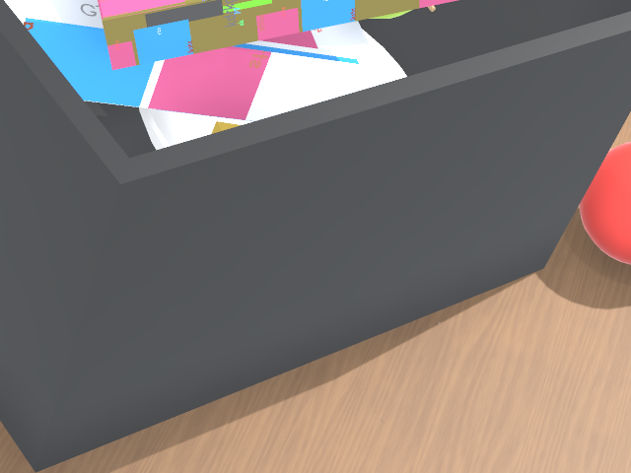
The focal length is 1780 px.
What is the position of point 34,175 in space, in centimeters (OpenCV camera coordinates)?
(-10.4, -2.3, 66.2)

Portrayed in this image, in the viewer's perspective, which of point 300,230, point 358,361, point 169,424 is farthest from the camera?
point 358,361

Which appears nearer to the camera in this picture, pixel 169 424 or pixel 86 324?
pixel 86 324

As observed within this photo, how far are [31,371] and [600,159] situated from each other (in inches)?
11.80

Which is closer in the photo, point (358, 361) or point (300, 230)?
point (300, 230)

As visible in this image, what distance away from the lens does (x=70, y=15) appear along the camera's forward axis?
745 mm

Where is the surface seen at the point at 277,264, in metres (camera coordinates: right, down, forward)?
(-0.015, 0.011, 0.727)

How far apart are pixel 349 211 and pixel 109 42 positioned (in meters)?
0.120

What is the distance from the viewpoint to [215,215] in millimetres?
668

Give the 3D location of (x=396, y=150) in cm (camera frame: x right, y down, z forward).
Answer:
(3.3, -3.5, 71.8)

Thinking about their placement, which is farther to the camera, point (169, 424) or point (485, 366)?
point (485, 366)

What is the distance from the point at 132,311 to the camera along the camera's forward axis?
2.241ft

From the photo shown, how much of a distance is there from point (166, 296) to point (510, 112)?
17.2 centimetres

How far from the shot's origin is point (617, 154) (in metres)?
0.902

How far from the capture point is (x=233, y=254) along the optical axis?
27.50 inches

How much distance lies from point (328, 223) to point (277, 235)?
0.028m

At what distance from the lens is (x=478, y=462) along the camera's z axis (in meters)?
0.803

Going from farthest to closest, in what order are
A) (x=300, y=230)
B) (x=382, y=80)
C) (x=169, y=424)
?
(x=382, y=80)
(x=169, y=424)
(x=300, y=230)

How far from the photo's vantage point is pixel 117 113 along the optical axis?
889 millimetres

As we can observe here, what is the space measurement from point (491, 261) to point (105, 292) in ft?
0.840

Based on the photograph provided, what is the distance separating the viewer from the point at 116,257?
25.50 inches

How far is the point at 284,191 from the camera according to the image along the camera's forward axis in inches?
27.05

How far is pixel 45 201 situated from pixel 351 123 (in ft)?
0.391
